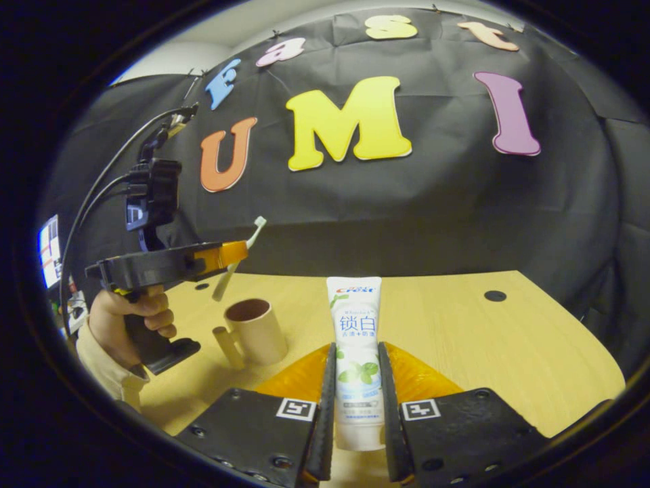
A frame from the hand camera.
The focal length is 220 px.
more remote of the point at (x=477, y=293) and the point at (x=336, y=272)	point at (x=336, y=272)
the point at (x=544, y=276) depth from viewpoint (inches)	14.6
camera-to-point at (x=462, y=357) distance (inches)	8.9
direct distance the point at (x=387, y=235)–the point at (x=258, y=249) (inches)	16.6
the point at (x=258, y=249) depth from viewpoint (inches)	27.8
